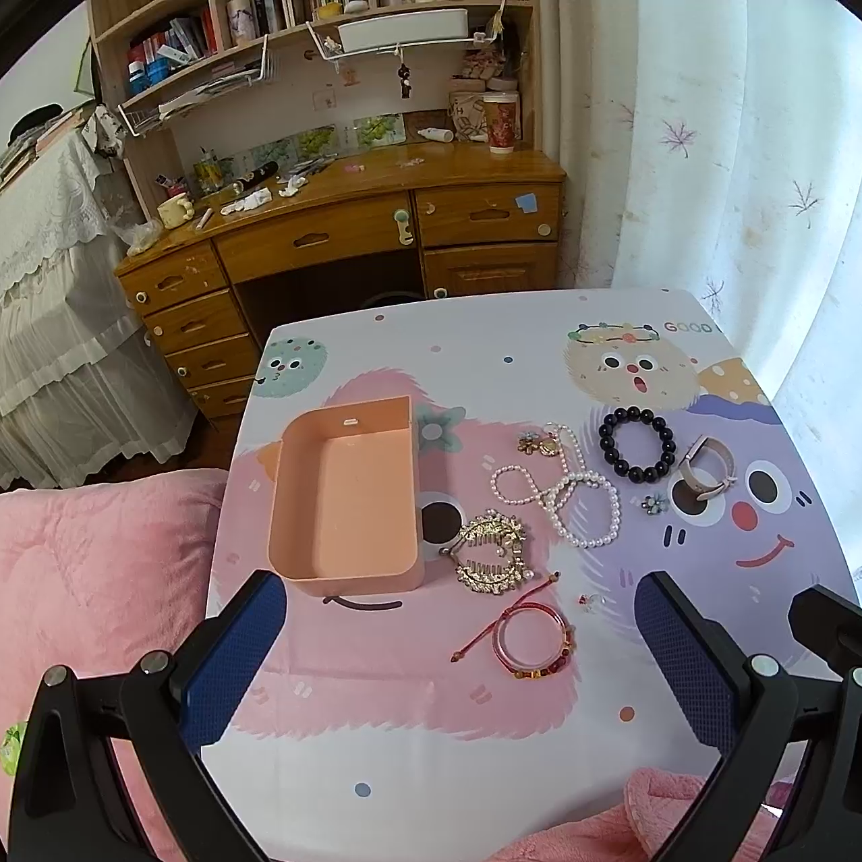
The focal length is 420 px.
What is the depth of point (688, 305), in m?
0.541
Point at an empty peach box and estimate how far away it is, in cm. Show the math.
Position in the image: (347, 493)
Edges: (272, 502), (417, 493)
Size in pixels = √((417 - 272)² + (502 - 493)²) = 145 px
Physical size ≈ 13.5 cm
Depth = focal length × physical size / size in pixels = 420 × 13.5 / 145 = 39.1 cm
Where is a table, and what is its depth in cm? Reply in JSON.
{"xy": [391, 776], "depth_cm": 24.5}
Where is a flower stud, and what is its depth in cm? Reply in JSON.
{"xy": [654, 503], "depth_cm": 35.4}
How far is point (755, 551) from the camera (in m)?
0.319
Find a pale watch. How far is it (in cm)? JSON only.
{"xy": [705, 467], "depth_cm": 37.8}
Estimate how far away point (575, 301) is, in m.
0.549
